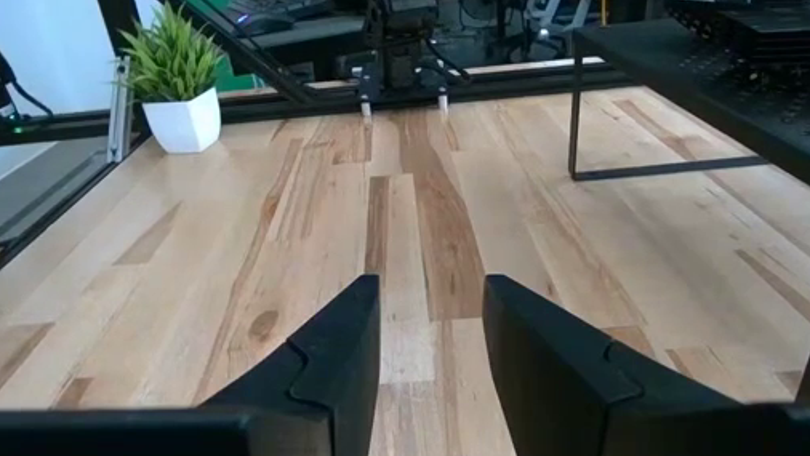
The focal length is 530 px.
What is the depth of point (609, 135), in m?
0.582
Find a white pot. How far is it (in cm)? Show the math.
Location: (184, 119)
Opposite edges: (152, 131), (219, 117)
Size in pixels = sqrt((219 - 152)^2 + (131 - 117)^2) = 68 px
Actual size ≈ 8.1 cm
Distance = focal length * actual size / size in pixels = 530 * 8.1 / 68 = 63.1 cm
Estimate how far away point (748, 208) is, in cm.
42.2
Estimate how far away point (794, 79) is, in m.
0.260
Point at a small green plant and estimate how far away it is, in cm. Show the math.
Location: (175, 55)
Opposite edges: (127, 83), (204, 37)
Size in pixels = sqrt((204 - 127)^2 + (83 - 37)^2) = 90 px
Actual size ≈ 10.1 cm
Distance = focal length * actual size / size in pixels = 530 * 10.1 / 90 = 59.5 cm
